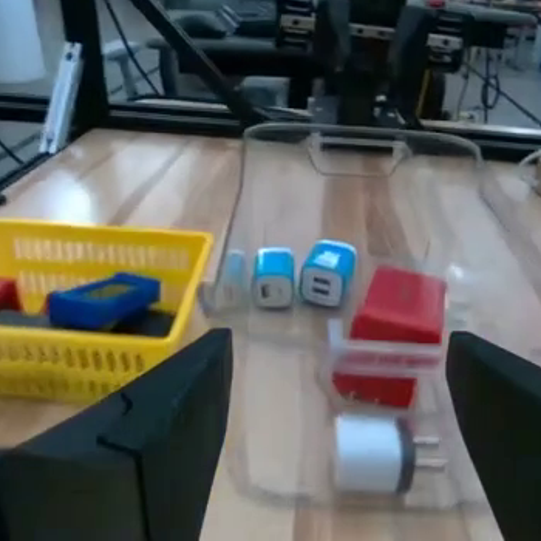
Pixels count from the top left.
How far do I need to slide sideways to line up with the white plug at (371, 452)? Right: 2.3 centimetres.
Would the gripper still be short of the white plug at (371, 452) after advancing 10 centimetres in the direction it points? No.
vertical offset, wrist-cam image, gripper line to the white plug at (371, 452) Down: 9.7 centimetres.
